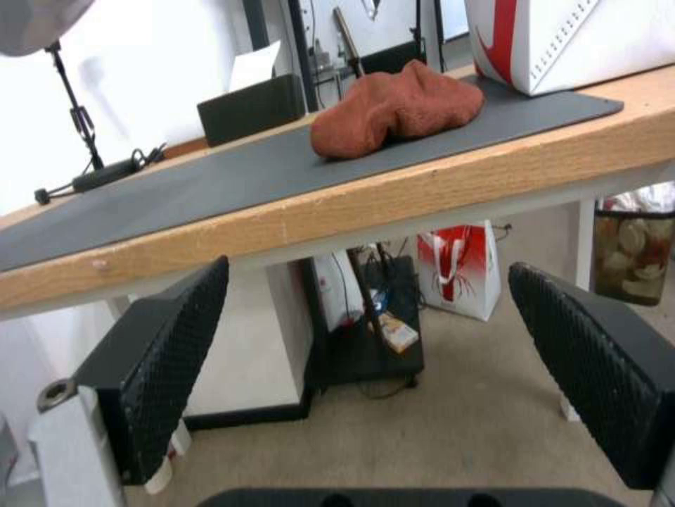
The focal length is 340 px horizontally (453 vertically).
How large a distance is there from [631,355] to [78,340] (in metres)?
1.51

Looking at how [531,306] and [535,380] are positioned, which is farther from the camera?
[535,380]

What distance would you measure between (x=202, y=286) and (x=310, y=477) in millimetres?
1033

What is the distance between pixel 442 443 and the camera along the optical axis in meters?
0.98

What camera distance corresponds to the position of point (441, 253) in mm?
1372

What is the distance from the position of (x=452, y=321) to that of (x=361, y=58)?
1.78 meters

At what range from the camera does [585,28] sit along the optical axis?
0.26 meters

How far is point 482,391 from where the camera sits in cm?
107.6

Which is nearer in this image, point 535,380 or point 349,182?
point 349,182

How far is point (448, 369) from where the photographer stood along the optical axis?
117.9 centimetres

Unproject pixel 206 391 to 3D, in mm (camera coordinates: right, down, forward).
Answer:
(-474, 368, 1237)

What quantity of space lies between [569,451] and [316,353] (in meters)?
0.81

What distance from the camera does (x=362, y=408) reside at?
1152 mm

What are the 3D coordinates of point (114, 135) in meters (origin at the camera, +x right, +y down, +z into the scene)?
(-0.628, -0.253, 0.960)

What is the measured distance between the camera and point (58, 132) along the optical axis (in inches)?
38.55

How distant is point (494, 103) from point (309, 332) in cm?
109.0

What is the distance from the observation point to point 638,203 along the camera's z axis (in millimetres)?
1149

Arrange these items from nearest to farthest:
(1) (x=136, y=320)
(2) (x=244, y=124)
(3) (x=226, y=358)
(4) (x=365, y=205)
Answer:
(1) (x=136, y=320) → (4) (x=365, y=205) → (2) (x=244, y=124) → (3) (x=226, y=358)

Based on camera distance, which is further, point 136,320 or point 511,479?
point 511,479

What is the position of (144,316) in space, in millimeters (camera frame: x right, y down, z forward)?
(-49, 12, 87)

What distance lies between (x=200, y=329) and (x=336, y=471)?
1.02m

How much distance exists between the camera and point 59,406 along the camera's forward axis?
6.4 centimetres

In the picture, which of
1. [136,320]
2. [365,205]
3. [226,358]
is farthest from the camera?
[226,358]
